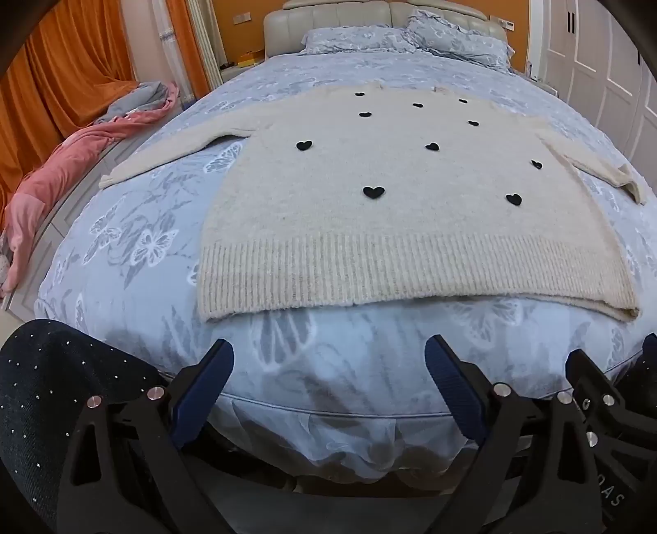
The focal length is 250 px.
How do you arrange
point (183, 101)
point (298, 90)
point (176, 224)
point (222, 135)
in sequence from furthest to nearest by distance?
1. point (183, 101)
2. point (298, 90)
3. point (222, 135)
4. point (176, 224)

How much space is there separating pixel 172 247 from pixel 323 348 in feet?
0.642

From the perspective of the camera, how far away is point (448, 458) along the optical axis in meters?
0.132

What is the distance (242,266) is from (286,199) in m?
0.084

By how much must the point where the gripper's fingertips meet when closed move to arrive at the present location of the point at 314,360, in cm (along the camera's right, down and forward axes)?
(-0.9, 2.7, 3.0)

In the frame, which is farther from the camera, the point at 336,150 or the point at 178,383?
the point at 336,150

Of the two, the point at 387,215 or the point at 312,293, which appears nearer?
the point at 312,293

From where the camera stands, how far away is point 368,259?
187mm

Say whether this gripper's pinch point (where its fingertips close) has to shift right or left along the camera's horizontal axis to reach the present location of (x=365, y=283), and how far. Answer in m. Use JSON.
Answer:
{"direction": "right", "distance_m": 0.026}

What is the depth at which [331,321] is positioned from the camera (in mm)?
172

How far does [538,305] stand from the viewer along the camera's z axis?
153 millimetres

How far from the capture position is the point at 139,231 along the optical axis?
0.264 metres

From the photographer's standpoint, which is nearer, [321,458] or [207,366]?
[207,366]

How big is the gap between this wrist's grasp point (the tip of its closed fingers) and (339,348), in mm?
38

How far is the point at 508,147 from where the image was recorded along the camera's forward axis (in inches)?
10.92

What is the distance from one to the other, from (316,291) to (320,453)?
126 mm

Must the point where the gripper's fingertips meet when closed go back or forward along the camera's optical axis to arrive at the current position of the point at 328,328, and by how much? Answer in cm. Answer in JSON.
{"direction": "forward", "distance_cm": 4.0}

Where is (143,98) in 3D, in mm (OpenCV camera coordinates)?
(-1247, -1141, 1067)

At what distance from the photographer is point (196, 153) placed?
0.370 m

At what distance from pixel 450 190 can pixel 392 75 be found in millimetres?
639

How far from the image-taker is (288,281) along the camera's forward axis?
18.3 centimetres

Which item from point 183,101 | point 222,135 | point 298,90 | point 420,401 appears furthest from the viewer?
point 183,101

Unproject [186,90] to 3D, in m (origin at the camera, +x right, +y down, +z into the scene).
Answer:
(-1.127, -1.411, 1.408)

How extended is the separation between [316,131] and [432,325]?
29.9 cm

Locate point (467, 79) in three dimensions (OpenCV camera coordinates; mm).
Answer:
(500, -672, 613)

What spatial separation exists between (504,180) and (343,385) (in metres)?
0.275

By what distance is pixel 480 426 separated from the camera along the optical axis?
0.180 feet
